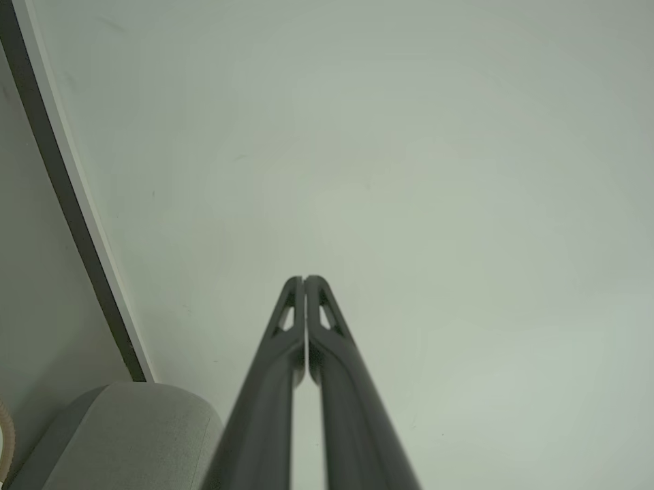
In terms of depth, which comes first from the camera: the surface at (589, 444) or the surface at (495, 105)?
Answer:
The surface at (495, 105).
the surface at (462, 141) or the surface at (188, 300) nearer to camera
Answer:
The surface at (462, 141).
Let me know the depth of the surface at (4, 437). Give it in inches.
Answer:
13.6 inches.
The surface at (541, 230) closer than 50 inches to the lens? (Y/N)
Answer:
Y.
